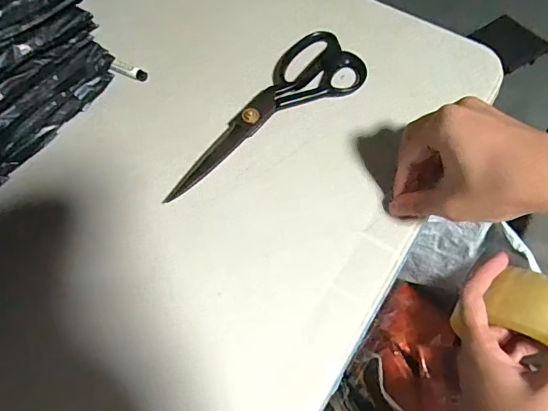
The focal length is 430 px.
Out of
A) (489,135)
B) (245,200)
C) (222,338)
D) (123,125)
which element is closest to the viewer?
(489,135)

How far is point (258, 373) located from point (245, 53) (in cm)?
32.3

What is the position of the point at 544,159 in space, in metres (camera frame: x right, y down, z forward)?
(0.168, -0.028, 0.269)

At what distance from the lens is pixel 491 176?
28.3cm

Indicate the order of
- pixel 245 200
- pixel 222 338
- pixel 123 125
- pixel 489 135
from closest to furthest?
pixel 489 135, pixel 222 338, pixel 245 200, pixel 123 125

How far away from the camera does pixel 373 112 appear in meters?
0.415

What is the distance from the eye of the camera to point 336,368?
320mm

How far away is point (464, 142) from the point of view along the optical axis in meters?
0.290

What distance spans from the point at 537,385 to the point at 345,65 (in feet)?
1.043

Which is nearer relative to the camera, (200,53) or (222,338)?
(222,338)

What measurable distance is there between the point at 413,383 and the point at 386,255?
48.3 centimetres

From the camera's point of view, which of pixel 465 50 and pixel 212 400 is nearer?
pixel 212 400

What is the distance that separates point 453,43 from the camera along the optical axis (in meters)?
0.456

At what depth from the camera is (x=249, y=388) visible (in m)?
0.309

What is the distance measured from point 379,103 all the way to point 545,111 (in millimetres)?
642

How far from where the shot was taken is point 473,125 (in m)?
0.293

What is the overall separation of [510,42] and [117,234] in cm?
89.8

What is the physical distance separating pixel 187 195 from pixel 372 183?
0.534 feet

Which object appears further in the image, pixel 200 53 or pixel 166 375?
pixel 200 53

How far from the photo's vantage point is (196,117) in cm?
42.8

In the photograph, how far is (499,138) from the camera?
0.282 m

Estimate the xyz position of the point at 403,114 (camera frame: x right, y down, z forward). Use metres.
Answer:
(0.123, -0.085, 0.408)

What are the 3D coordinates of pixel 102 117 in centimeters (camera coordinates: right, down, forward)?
(-16.9, -8.7, 42.6)
